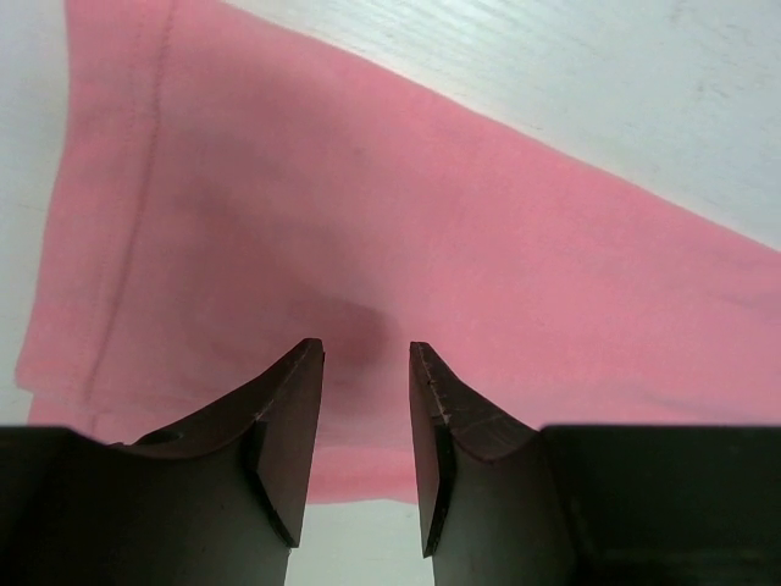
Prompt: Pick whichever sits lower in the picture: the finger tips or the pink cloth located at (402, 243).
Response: the finger tips

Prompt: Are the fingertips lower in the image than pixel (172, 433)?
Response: no

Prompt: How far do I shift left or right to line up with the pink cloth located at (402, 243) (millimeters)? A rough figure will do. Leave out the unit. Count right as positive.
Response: 13

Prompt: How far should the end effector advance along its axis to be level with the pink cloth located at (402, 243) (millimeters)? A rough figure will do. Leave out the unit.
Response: 44

